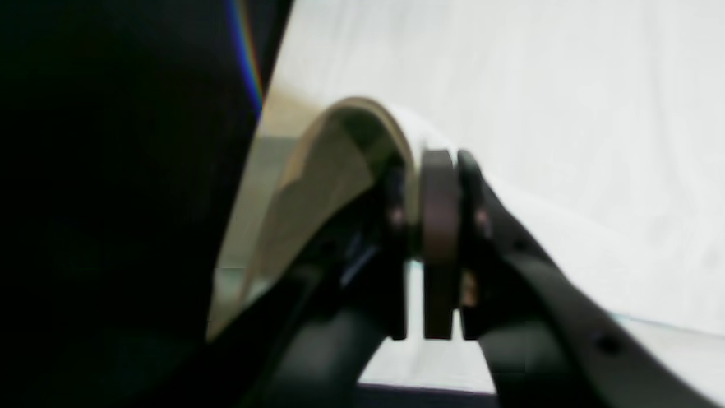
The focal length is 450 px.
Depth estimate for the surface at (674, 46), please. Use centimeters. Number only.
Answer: 20.1
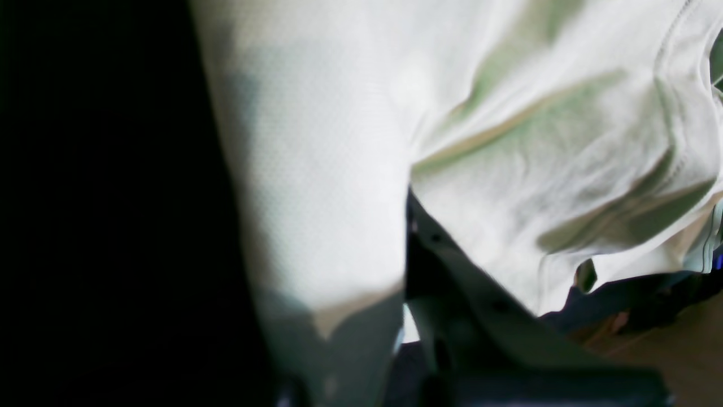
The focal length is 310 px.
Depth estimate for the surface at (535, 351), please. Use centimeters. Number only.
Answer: 5.1
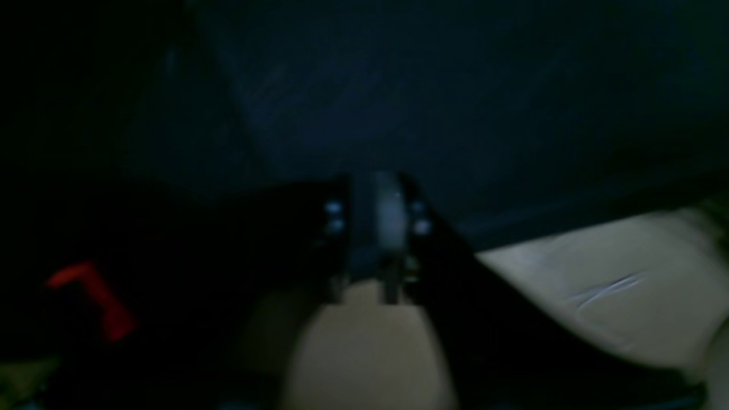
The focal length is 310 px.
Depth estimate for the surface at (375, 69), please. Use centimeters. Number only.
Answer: 11.6
